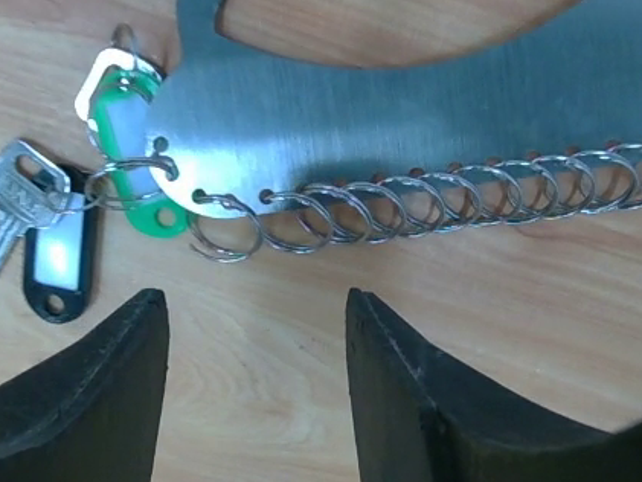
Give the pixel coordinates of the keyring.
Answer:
[470, 63]

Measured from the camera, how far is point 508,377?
0.670 feet

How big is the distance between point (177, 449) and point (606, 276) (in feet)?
0.460

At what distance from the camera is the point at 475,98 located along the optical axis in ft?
0.587

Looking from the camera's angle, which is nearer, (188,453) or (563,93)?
(563,93)

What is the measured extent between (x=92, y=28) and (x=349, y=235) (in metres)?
0.092

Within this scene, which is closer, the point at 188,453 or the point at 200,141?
the point at 200,141

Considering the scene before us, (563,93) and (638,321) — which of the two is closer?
(563,93)

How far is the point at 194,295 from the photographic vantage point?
194mm

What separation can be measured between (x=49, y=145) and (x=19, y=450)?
141 mm

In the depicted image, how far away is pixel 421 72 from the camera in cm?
17.7

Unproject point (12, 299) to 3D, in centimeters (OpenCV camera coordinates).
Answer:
(-9.5, 1.8, 19.3)

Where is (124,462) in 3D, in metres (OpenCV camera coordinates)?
(-0.031, 0.035, 0.101)

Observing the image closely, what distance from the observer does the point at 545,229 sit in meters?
0.192

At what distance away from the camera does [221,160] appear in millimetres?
180

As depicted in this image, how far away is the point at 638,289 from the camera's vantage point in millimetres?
198

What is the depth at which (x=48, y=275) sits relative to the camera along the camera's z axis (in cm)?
18.8

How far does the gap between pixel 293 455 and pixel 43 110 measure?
0.130 m
